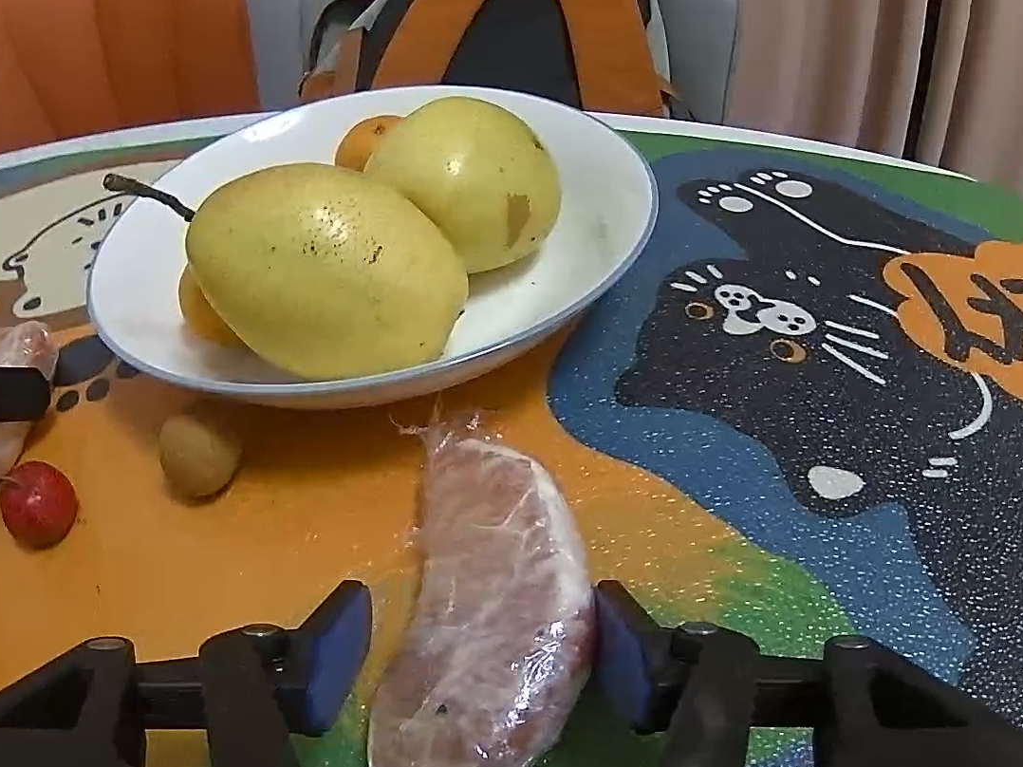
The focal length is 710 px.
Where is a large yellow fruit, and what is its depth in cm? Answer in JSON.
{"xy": [317, 262], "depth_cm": 17.3}
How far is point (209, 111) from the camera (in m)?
0.901
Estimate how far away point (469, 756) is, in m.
0.109
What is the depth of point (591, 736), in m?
0.145
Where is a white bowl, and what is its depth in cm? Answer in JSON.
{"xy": [523, 300], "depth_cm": 24.5}
